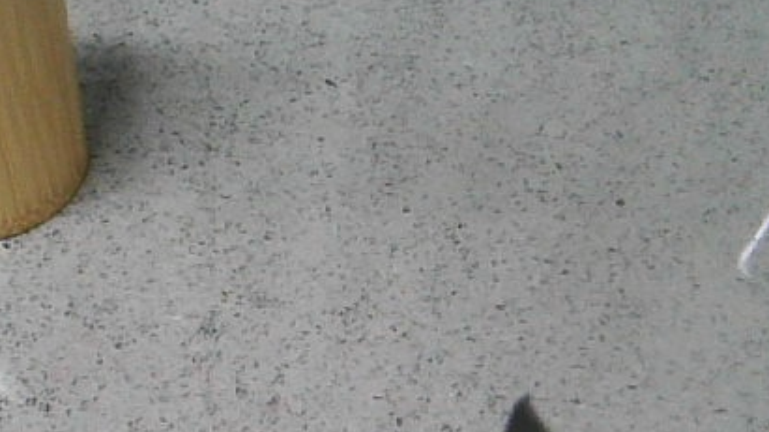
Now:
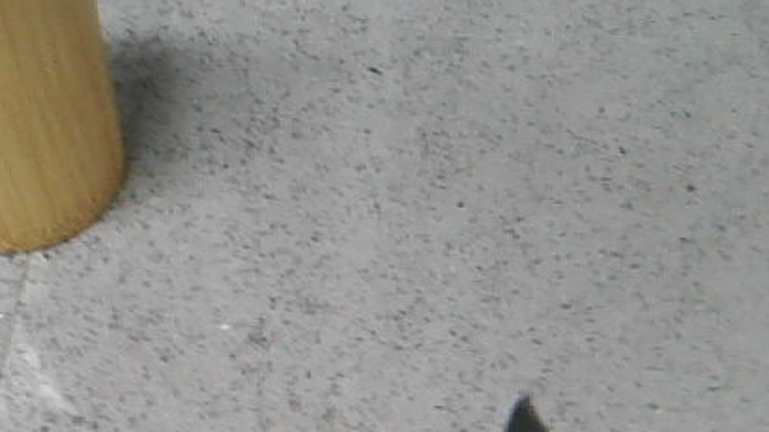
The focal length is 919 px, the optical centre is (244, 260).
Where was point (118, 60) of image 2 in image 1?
[84, 63]
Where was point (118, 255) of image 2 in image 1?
[77, 247]
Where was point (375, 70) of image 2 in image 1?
[330, 82]
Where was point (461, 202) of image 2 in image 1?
[406, 208]
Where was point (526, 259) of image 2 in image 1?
[465, 262]
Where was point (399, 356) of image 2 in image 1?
[342, 349]
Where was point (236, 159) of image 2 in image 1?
[195, 161]
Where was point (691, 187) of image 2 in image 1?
[620, 202]
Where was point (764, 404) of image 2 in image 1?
[679, 403]
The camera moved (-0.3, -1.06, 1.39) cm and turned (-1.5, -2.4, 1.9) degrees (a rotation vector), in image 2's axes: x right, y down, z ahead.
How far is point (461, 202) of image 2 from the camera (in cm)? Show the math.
Match in image 1: (406, 208)
Lens distortion: small
With the camera's turn undone = (406, 208) rotated by (1.5, 2.4, -1.9) degrees = (444, 177)
Shift in y = 177 - 202 = -25 px
Pixels from centre = 177 - 260 = -83 px
Depth = (focal length * move down - pixels from centre * move ahead) / shift = (919 * (-1.06) - (-83) * 1.39) / (-25) = (-974.14 - (-115.37)) / (-25) = -858.77 / (-25) = 34.4 cm
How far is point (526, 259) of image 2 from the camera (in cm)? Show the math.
Match in image 1: (465, 262)
Lens distortion: small
With the camera's turn undone = (465, 262) rotated by (1.5, 2.4, -1.9) degrees = (506, 230)
Shift in y = 230 - 259 = -29 px
Pixels from centre = 230 - 260 = -30 px
Depth = (focal length * move down - pixels from centre * move ahead) / shift = (919 * (-1.06) - (-30) * 1.39) / (-29) = (-974.14 - (-41.7)) / (-29) = -932.44 / (-29) = 32.2 cm
